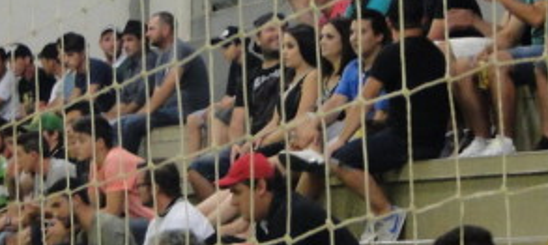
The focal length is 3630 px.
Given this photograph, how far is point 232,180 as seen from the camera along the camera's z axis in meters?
11.6

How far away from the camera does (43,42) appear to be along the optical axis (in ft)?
66.7

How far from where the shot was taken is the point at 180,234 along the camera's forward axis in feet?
36.0

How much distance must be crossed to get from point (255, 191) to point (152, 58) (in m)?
6.95

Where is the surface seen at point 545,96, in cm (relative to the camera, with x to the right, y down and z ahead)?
(97, -9, 1297)

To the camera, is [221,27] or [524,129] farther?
[221,27]

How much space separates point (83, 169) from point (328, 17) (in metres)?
1.25

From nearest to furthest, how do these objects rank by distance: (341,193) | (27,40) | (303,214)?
(303,214) → (341,193) → (27,40)

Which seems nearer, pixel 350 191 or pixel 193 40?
pixel 350 191

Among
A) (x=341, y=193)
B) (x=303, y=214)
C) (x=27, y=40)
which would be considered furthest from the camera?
(x=27, y=40)

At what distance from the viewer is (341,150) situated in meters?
13.2

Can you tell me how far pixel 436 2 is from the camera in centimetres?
1437

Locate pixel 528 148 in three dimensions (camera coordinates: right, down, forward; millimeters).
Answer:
(944, 97, 13475)

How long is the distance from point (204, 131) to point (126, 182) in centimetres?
379

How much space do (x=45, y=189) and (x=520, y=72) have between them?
2.48 meters

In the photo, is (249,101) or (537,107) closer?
(537,107)

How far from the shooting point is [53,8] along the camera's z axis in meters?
18.6

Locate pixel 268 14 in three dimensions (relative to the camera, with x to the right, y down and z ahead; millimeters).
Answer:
(-30, -575, 19265)

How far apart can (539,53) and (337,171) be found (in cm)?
86

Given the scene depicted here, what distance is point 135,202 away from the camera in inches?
560

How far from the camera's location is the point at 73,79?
1828cm

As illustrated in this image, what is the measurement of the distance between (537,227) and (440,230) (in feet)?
2.49

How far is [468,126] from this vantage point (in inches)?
529
